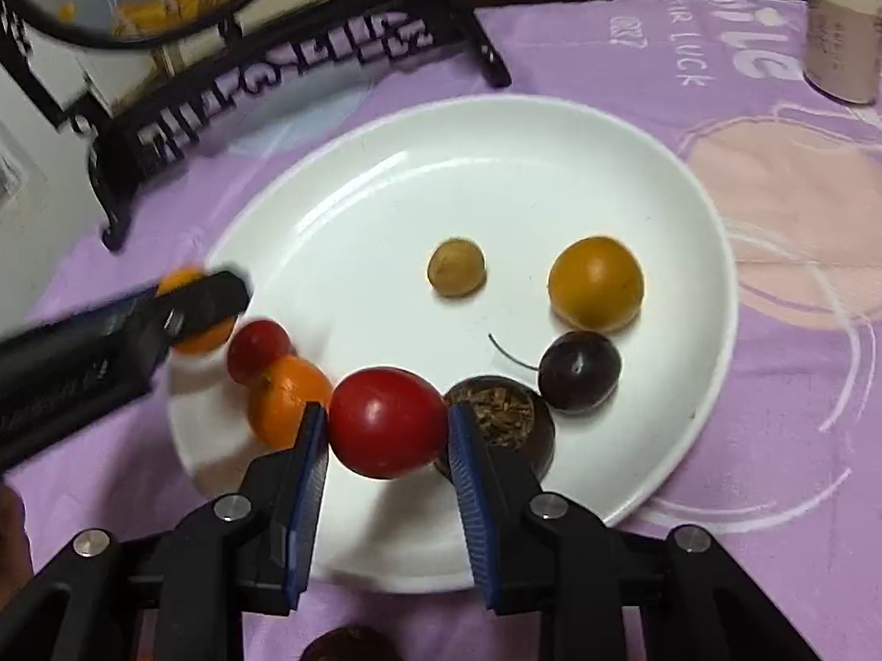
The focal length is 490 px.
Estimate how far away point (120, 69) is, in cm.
113.8
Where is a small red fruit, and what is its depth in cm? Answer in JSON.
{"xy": [259, 348], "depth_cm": 20.8}
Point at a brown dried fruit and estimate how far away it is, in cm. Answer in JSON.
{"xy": [505, 410], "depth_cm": 14.8}
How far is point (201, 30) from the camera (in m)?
0.338
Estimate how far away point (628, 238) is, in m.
0.201
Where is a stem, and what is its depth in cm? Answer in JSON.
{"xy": [514, 356], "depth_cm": 19.0}
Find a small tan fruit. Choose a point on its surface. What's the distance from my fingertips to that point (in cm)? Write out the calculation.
Where the fingertips would meet: at (396, 426), depth ≈ 12.9 cm
Small tan fruit: at (456, 268), depth ≈ 20.6 cm
Forward = object depth − fingertip depth = 20.6 − 12.9 = 7.7 cm
Right of the fingertips ≈ 2.6 cm
Down from the fingertips ≈ -4.7 cm
Distance = √(forward² + right² + down²) = √(7.7² + 2.6² + (-4.7)²) = 9.4 cm
